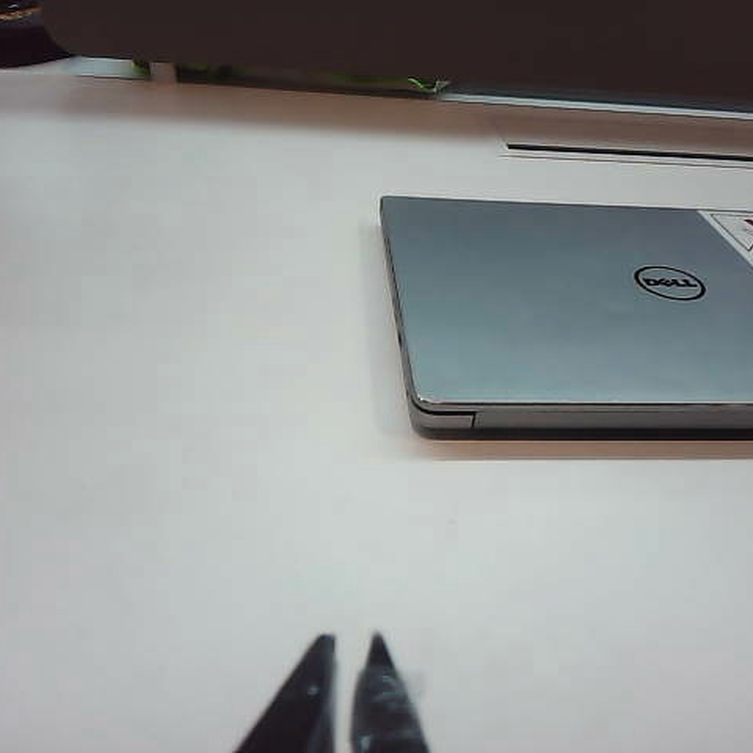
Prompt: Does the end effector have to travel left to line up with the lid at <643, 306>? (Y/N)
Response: N

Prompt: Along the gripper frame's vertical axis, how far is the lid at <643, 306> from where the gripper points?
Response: 76 mm down

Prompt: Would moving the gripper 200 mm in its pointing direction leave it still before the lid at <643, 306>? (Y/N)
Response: Y

